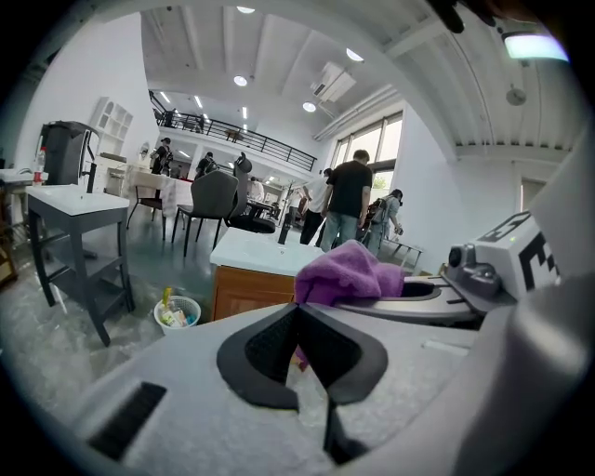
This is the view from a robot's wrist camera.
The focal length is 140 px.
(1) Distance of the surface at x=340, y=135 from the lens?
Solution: about 515.2 cm
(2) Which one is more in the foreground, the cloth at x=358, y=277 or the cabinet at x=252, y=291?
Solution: the cloth
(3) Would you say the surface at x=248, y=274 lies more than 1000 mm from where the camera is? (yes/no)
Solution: no
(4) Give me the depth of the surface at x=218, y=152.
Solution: about 471.8 cm
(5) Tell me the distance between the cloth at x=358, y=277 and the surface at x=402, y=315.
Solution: about 3.9 cm
